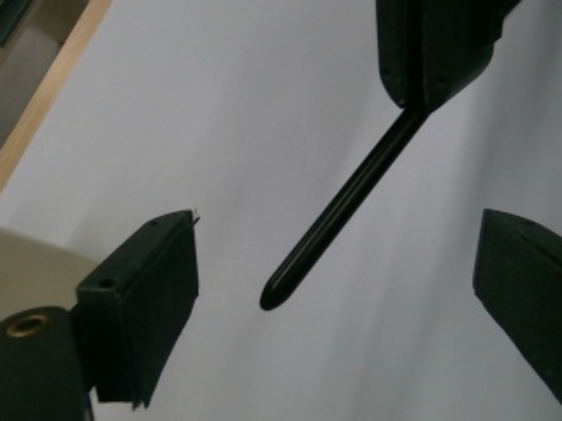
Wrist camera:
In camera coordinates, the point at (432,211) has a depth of 18.9cm.
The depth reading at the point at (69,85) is 39.4cm.
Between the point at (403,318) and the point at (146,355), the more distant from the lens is the point at (403,318).
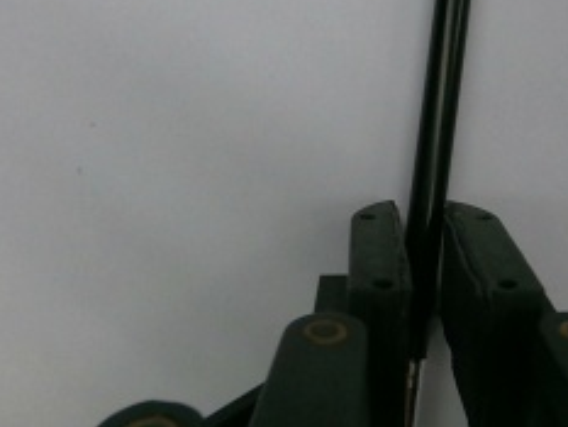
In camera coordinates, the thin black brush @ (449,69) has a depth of 10.2cm.
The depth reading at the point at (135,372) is 11.7cm.
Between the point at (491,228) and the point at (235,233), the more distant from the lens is the point at (235,233).
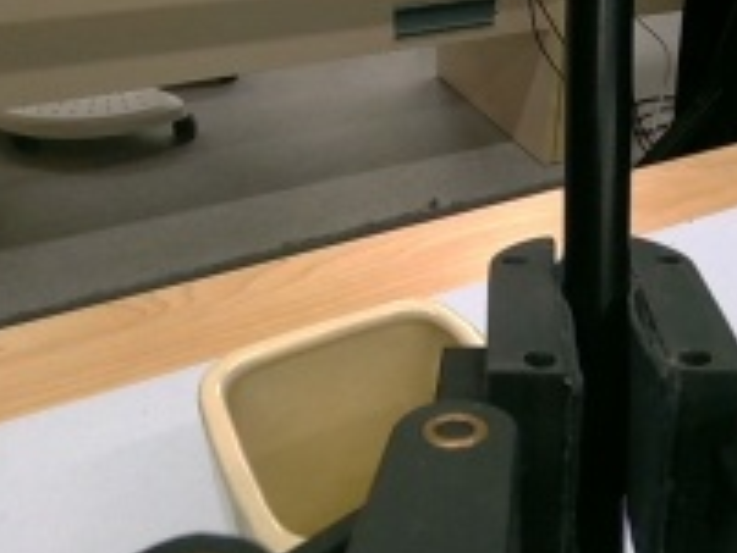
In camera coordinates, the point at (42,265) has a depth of 156.9cm.
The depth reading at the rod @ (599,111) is 8.9cm.
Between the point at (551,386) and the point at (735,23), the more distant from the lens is the point at (735,23).
